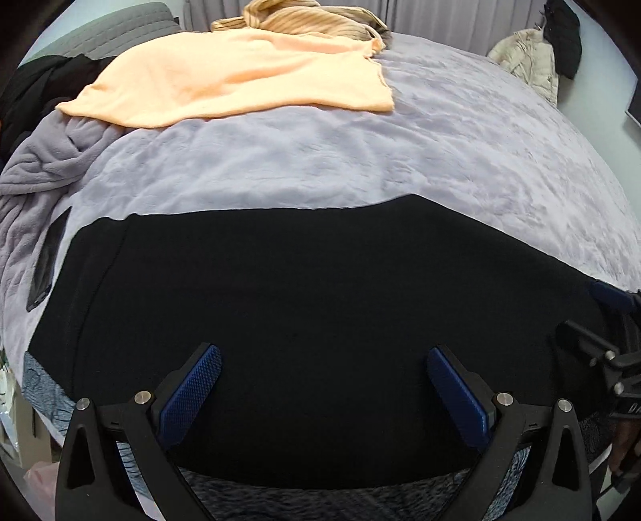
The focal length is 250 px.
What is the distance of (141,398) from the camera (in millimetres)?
60

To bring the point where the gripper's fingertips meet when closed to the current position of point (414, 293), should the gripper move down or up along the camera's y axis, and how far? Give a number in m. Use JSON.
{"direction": "up", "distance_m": 0.024}

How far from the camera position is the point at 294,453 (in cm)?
8.8

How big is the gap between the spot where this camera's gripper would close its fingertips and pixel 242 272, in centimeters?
5.7

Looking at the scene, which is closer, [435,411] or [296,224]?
[435,411]

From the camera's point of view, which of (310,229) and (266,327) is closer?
(266,327)

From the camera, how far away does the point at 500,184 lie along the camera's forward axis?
20.3cm

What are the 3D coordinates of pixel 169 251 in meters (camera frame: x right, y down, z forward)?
(-0.100, -0.015, 0.140)

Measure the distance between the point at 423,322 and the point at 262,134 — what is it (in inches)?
9.64

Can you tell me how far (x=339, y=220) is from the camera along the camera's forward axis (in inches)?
6.00

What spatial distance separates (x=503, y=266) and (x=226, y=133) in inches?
11.97

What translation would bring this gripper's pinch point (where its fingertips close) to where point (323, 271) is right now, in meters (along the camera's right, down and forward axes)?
(0.001, -0.036, 0.005)

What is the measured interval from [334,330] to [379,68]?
46.7cm

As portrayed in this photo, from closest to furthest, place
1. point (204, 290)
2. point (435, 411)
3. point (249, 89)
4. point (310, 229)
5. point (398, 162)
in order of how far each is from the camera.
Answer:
point (435, 411), point (204, 290), point (310, 229), point (398, 162), point (249, 89)

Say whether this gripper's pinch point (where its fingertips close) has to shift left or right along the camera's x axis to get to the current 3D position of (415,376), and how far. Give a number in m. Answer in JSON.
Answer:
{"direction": "right", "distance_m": 0.045}

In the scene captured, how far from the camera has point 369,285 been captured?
0.431ft

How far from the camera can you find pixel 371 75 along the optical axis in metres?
0.311

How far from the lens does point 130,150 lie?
0.235 meters

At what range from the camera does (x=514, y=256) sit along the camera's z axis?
0.449 ft

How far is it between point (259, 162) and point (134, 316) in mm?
172

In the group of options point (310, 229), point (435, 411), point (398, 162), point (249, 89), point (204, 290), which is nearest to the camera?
point (435, 411)

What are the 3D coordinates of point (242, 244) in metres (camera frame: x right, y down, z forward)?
(-0.048, -0.018, 0.144)

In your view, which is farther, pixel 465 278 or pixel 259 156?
pixel 259 156

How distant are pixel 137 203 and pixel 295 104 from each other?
230mm

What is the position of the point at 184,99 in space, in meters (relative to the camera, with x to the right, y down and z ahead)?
(-0.227, -0.288, 0.286)

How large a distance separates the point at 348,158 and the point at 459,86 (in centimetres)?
39.3

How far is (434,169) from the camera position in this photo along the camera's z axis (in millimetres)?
210
